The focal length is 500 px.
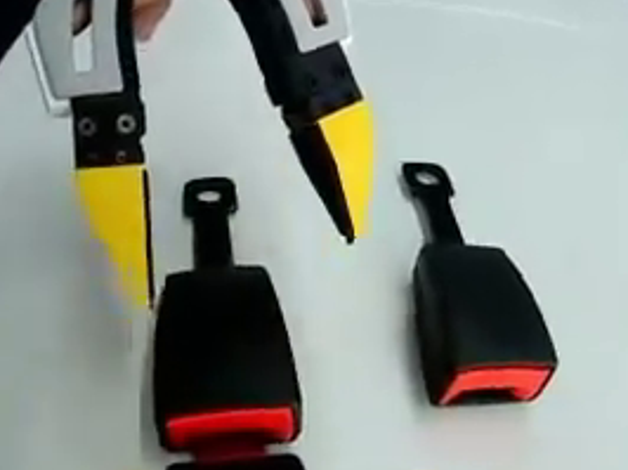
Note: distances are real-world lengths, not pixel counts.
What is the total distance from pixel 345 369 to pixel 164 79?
0.926 ft

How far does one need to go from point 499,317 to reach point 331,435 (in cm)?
8.3

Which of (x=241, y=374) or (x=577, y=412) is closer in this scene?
(x=241, y=374)

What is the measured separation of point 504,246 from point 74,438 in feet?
0.787

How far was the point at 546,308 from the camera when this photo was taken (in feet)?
0.810

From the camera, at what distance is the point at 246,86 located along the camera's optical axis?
1.233 feet

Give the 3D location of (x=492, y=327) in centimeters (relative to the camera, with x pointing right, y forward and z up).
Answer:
(7.3, 19.2, -3.6)

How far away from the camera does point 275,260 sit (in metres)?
0.247

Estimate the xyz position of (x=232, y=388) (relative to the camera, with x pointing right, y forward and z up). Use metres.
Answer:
(-0.026, 0.158, -0.051)

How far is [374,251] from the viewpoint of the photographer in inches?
10.25

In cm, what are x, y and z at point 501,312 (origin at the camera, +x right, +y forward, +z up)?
(7.9, 19.7, -3.1)

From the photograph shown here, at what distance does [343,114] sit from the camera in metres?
0.159

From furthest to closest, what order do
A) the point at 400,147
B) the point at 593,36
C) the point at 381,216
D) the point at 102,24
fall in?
the point at 593,36 > the point at 400,147 > the point at 381,216 > the point at 102,24

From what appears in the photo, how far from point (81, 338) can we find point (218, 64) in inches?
10.87

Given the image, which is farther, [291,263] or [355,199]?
[291,263]

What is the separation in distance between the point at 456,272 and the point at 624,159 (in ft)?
0.862

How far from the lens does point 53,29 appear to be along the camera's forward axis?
0.129 meters

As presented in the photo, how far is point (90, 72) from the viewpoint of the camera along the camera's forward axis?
0.135 meters

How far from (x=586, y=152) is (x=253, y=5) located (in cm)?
31.5

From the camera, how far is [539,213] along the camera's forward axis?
0.980 ft

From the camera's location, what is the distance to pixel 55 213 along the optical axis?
0.257 m

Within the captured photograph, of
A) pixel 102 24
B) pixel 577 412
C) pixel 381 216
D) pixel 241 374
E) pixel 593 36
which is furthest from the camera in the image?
pixel 593 36

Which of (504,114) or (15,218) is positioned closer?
(15,218)
